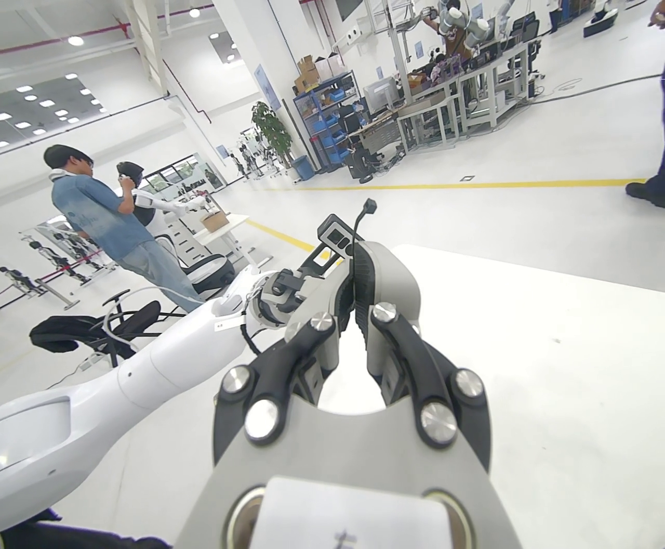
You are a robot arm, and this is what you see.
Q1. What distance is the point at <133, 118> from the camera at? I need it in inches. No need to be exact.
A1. 208 inches

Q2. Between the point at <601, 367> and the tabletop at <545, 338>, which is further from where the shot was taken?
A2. the tabletop at <545, 338>

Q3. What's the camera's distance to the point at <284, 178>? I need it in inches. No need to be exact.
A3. 245 inches

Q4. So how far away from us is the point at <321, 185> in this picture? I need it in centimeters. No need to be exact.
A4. 467 centimeters

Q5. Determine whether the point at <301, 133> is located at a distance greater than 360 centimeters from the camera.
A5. yep

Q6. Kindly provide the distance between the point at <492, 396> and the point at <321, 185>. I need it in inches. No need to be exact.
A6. 184 inches

